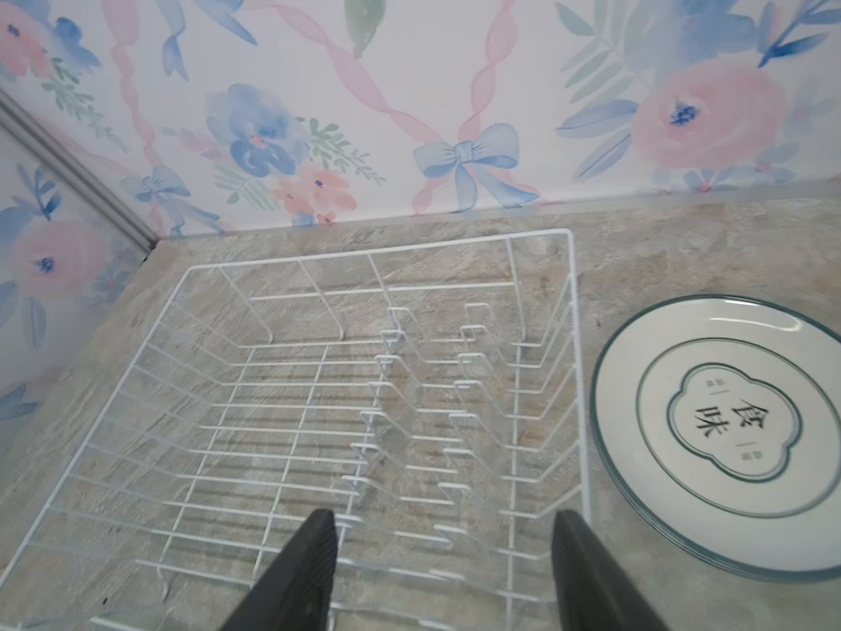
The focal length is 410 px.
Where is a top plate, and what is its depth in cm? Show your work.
Position in the image: (758, 441)
Edge pixels: (697, 556), (815, 322)
Apparent size = √((815 − 697)² + (556 − 322)²) = 262 px
Physical size ≈ 19.6 cm
Depth = focal length × physical size ÷ apparent size = 410 × 19.6 ÷ 262 = 30.7 cm
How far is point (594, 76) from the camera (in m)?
0.44
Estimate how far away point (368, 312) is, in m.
0.53
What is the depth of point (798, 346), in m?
0.32
